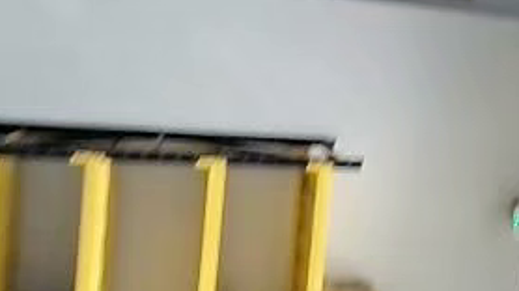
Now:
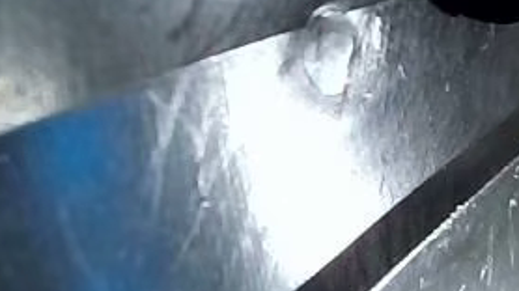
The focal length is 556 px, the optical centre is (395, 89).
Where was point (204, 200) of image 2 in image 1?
out of view
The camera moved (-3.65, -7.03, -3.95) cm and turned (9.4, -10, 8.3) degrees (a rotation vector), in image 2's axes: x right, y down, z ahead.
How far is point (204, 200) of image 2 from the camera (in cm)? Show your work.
In image 1: out of view, so can't triangulate
Depth ~ 7.1 cm
